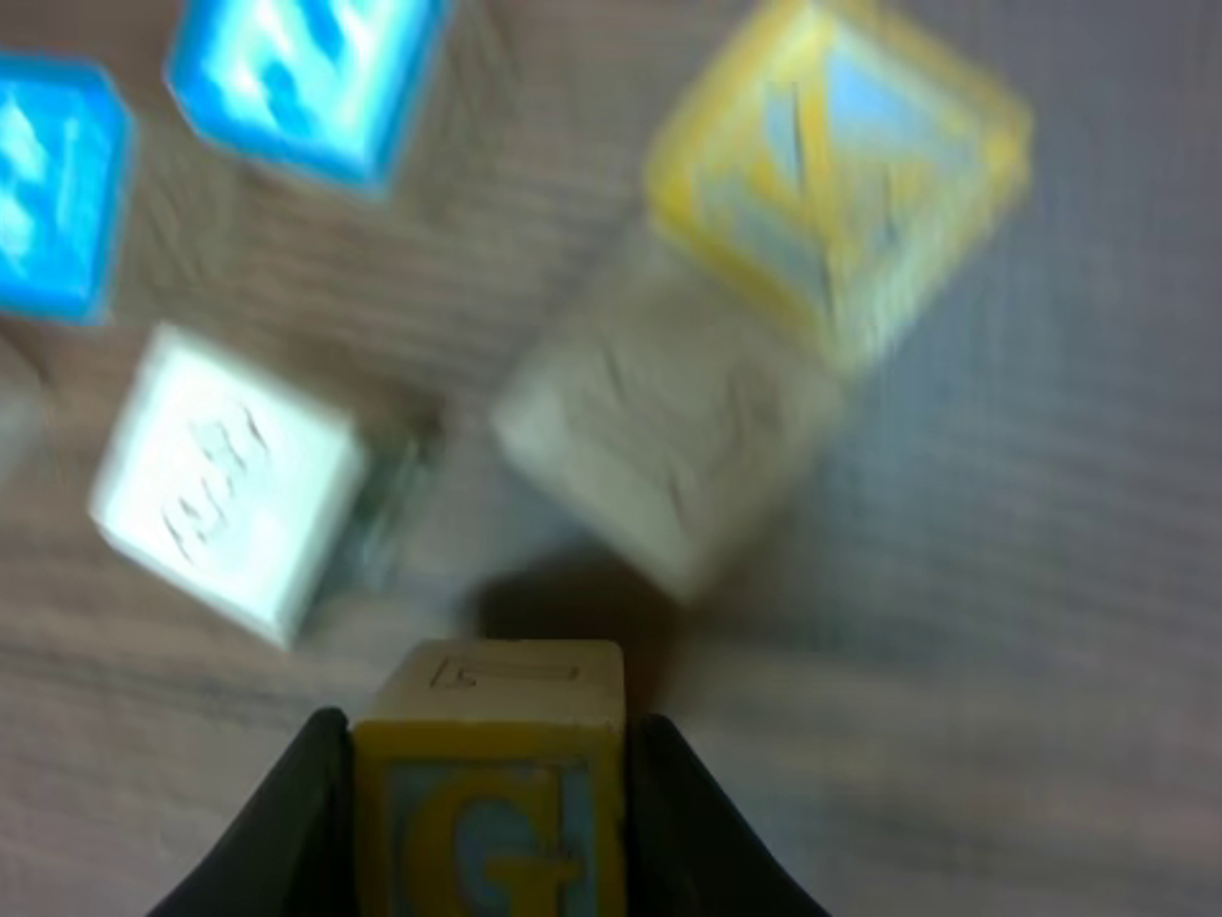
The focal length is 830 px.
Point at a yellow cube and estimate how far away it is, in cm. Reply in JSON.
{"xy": [841, 149], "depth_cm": 8.7}
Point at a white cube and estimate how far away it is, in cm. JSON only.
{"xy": [235, 485], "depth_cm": 10.6}
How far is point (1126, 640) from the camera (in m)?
0.110
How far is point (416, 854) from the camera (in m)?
0.079
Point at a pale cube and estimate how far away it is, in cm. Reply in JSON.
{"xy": [675, 439], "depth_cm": 9.2}
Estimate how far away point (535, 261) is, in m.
0.127
